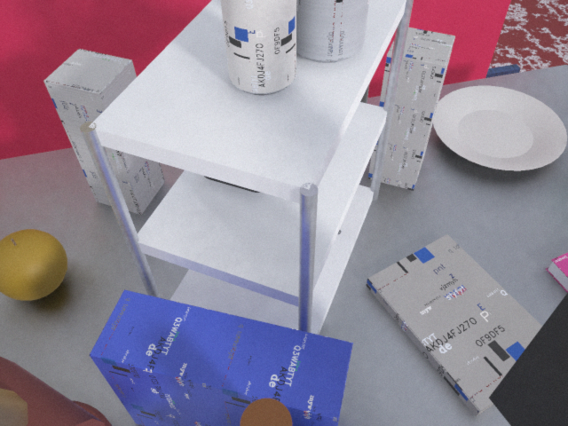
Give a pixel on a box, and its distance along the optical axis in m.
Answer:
(216, 365), 0.400 m

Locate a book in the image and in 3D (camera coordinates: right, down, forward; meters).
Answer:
(456, 318), at (0.192, 0.117, 0.582)

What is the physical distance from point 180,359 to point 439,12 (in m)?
0.89

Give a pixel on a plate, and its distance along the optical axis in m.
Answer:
[500, 128], 0.803 m

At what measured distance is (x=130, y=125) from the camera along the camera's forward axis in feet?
1.25

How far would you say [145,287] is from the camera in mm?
539

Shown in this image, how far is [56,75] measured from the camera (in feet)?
1.89

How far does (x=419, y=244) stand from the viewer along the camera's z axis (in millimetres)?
667

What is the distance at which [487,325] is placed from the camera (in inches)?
22.67

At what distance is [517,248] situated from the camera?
0.66m

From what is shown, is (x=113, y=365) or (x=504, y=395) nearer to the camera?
(x=504, y=395)

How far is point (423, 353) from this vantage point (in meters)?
0.57

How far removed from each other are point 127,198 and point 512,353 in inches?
19.55

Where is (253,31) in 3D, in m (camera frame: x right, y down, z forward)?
(-0.021, -0.124, 0.357)

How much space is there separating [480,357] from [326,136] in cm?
32.7

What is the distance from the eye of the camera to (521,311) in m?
0.59

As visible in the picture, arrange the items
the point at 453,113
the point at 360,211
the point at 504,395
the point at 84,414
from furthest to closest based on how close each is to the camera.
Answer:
1. the point at 453,113
2. the point at 360,211
3. the point at 84,414
4. the point at 504,395

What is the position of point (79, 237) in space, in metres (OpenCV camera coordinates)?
(-0.267, 0.032, 0.684)

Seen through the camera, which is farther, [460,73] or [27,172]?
[460,73]

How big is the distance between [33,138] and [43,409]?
2.492ft
